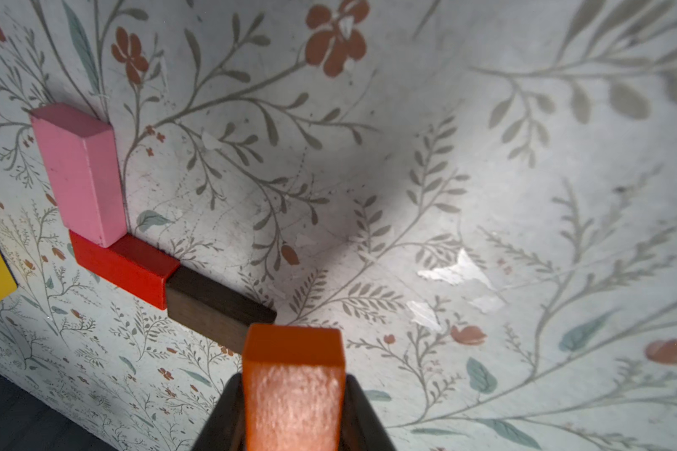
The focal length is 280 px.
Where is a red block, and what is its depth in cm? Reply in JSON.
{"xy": [130, 263], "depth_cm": 15.0}
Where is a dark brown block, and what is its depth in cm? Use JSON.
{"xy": [205, 305], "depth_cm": 14.7}
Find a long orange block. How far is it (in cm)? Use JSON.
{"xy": [292, 358], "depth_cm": 7.6}
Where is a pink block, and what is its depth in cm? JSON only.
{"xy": [73, 139], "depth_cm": 11.4}
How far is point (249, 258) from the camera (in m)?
0.14
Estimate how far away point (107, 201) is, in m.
0.14
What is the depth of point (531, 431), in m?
0.14
